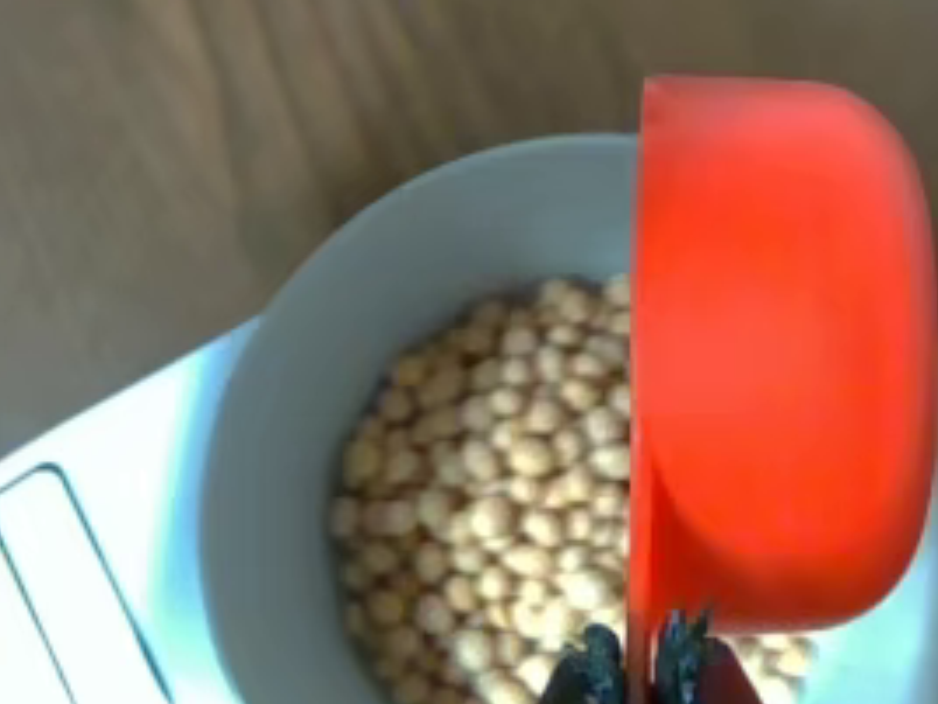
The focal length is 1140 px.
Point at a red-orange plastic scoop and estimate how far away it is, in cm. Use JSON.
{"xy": [782, 260], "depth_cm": 10.7}
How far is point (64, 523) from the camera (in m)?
0.232
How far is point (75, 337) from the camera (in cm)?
26.5
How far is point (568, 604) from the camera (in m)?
0.199
